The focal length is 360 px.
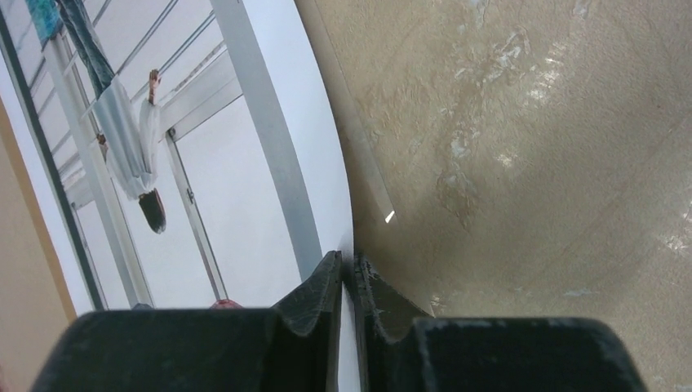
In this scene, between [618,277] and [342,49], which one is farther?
[342,49]

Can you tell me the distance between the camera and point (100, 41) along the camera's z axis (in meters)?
0.23

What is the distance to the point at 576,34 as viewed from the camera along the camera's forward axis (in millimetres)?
118

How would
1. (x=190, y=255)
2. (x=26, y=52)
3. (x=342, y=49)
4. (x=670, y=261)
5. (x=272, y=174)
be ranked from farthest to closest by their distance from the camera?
(x=26, y=52) > (x=190, y=255) > (x=272, y=174) > (x=342, y=49) > (x=670, y=261)

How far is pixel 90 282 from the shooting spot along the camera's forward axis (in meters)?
0.28

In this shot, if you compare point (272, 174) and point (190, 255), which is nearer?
point (272, 174)

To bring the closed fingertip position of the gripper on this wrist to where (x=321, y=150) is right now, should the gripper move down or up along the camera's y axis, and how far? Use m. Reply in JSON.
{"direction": "up", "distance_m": 0.049}

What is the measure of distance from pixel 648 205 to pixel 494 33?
79 mm

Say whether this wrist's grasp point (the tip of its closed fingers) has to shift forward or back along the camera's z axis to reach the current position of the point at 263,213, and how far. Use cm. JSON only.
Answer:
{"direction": "forward", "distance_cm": 3.8}

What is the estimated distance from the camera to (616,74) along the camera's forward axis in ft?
0.38

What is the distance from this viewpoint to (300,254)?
0.18 m

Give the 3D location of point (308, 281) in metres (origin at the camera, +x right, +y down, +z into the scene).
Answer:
(-0.013, 0.024, 0.106)

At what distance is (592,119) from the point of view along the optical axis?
12.0 cm

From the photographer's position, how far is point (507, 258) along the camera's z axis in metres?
0.14

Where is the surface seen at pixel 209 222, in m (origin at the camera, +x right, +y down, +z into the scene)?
(-0.084, 0.013, 0.208)

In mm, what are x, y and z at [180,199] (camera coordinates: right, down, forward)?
(-106, -1, 216)

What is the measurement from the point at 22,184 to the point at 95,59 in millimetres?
168

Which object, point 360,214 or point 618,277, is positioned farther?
point 360,214

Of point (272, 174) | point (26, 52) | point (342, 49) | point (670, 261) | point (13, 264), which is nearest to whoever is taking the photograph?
point (670, 261)

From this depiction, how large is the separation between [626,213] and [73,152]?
341mm

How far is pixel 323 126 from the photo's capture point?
0.513ft

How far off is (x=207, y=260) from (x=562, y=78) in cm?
20.2

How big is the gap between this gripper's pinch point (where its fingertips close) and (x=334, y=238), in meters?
0.02

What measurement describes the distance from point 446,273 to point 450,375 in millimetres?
126

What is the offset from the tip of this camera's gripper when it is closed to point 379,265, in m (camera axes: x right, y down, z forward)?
(0.014, 0.004, 0.017)

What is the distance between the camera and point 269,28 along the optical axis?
0.17 metres
